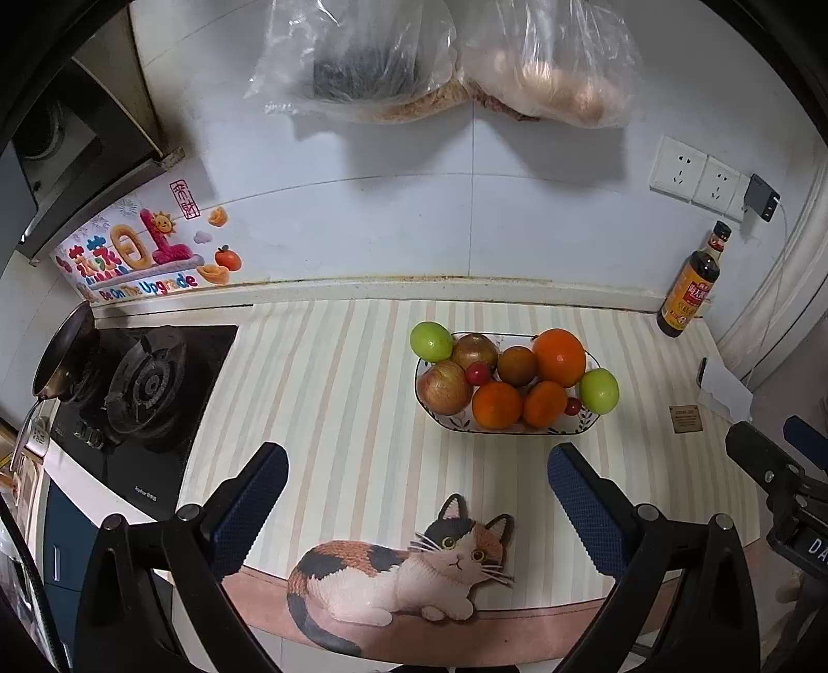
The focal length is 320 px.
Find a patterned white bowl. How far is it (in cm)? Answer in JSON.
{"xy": [582, 426], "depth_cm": 36.7}
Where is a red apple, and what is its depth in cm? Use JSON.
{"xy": [444, 387], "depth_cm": 36.9}
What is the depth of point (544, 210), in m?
0.389
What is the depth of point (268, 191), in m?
0.389
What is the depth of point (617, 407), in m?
0.400
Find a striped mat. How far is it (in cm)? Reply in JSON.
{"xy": [331, 394], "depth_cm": 45.1}
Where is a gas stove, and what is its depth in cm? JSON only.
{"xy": [148, 383], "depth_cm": 46.2}
